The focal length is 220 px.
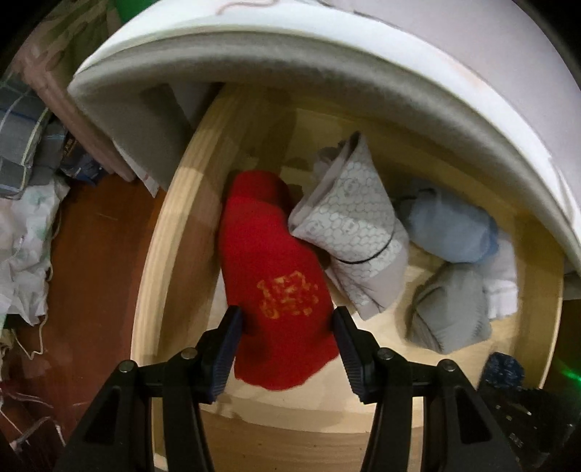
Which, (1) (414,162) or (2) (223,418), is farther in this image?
(1) (414,162)

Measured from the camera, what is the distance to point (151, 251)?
9.0cm

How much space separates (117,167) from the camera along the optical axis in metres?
0.40

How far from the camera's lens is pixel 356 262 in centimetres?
12.5

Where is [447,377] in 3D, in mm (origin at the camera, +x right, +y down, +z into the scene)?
(58, 46, 55)

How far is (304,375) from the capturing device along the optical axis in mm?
114

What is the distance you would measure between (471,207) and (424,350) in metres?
0.13

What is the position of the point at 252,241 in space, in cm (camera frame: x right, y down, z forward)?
(-1.9, -0.4, 12.0)

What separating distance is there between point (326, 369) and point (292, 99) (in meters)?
0.24

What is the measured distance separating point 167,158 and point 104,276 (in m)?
0.58

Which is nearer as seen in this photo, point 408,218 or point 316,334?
point 316,334

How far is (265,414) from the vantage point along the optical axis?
14.9 centimetres

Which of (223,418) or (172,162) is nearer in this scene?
(172,162)

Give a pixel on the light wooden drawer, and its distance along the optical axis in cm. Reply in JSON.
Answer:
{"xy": [160, 254], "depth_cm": 9.0}

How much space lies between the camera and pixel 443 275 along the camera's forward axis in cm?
15.4

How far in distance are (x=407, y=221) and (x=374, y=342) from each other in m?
0.10

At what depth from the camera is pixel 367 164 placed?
0.11 m

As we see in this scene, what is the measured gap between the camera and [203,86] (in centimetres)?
9.8
